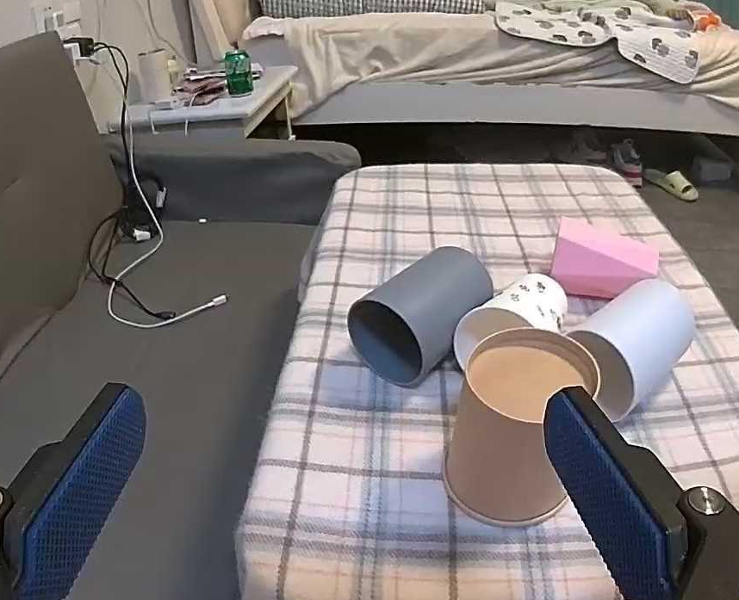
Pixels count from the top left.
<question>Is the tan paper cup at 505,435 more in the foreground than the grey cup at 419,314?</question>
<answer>Yes</answer>
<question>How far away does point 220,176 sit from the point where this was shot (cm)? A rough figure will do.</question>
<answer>Approx. 101 centimetres</answer>
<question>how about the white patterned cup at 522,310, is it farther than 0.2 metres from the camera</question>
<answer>Yes</answer>
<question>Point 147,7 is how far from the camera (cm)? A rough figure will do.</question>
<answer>Approx. 128 centimetres</answer>
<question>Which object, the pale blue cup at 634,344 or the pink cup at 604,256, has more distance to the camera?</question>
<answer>The pink cup</answer>
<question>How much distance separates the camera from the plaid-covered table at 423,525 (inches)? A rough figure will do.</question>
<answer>Approx. 11 inches</answer>
